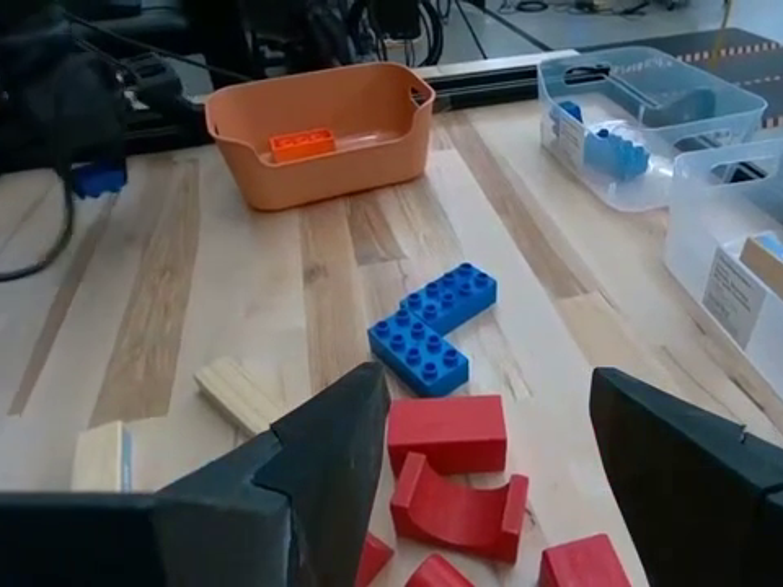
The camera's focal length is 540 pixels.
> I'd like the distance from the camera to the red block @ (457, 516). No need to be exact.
roughly 26 centimetres
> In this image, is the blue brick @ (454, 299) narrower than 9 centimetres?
yes
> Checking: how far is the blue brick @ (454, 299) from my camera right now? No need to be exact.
roughly 37 centimetres
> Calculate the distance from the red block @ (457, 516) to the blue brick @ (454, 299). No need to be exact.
roughly 15 centimetres
